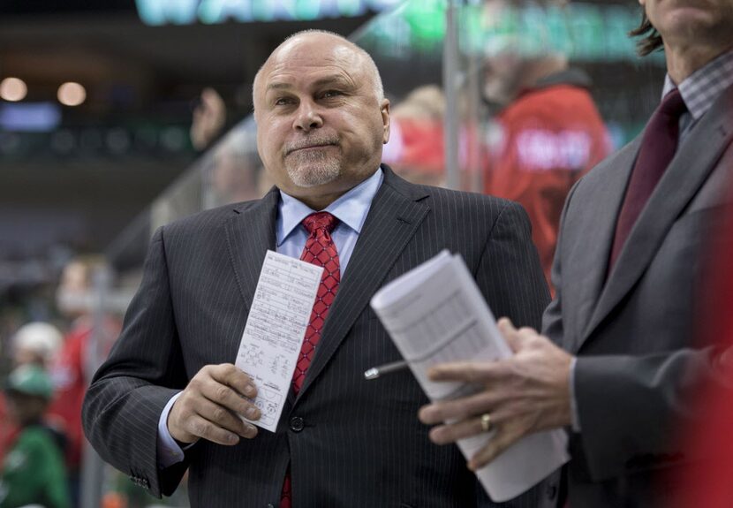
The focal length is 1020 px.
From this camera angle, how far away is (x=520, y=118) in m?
2.73

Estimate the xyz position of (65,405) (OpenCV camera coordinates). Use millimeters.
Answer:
(-1936, 978, 6535)

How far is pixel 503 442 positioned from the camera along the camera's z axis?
1.26 metres

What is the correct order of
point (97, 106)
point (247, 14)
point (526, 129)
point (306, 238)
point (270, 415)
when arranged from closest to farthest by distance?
point (270, 415) → point (306, 238) → point (526, 129) → point (247, 14) → point (97, 106)

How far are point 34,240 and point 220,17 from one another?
19.8 ft

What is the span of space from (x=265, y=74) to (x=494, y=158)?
933 mm

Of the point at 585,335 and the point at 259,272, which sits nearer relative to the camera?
the point at 585,335

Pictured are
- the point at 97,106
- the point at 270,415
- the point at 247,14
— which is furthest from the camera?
the point at 97,106

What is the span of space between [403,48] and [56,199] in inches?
634

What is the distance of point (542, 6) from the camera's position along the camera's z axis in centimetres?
270

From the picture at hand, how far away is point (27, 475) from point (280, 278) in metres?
4.11

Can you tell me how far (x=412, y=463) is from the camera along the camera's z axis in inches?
69.8

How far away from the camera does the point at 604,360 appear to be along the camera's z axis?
4.14 feet

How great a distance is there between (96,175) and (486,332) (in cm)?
1738

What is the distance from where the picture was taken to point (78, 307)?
804cm

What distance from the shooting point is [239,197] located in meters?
4.11

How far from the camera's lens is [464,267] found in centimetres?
126

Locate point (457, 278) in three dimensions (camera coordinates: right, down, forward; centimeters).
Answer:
(11, 3, 124)

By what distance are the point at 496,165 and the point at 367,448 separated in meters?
1.22

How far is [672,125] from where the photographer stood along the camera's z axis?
1460 millimetres

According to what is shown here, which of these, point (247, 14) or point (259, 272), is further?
point (247, 14)

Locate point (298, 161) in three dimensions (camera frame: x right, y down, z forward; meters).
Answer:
(-0.13, -0.18, 1.94)

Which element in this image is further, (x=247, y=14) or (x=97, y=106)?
(x=97, y=106)
